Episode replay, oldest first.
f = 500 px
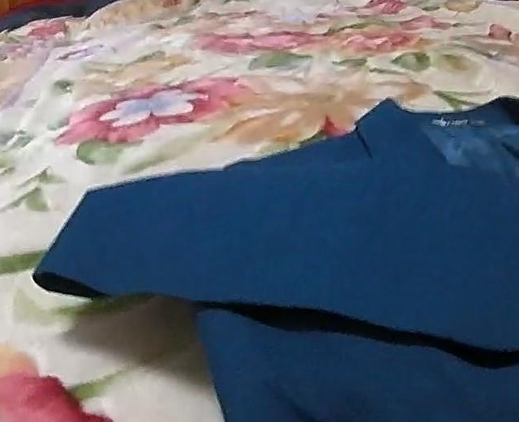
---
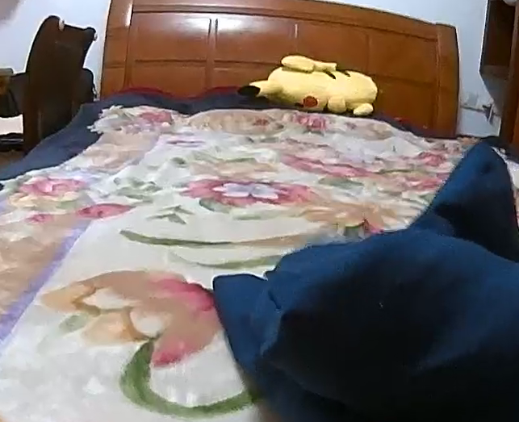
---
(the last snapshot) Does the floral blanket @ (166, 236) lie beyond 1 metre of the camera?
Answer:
no
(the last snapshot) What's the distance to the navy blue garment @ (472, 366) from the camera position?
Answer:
approx. 0.137 metres
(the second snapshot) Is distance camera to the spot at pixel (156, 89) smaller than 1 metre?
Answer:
no
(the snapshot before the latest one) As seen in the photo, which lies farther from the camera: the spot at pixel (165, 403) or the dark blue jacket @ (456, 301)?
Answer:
the spot at pixel (165, 403)
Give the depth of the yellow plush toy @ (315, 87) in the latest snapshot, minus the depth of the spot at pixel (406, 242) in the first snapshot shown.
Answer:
1.580 metres
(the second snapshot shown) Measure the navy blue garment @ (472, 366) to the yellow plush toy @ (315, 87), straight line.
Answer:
approx. 1.712 metres
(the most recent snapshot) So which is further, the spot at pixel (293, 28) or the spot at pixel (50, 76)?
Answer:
the spot at pixel (293, 28)
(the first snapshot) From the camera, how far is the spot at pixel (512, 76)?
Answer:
approx. 0.554 metres
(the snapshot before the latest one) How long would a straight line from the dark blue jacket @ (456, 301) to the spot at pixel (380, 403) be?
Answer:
approx. 0.049 metres
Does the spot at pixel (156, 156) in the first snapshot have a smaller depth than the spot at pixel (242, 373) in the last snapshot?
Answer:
no
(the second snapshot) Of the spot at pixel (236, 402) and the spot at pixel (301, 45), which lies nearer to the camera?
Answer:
the spot at pixel (236, 402)
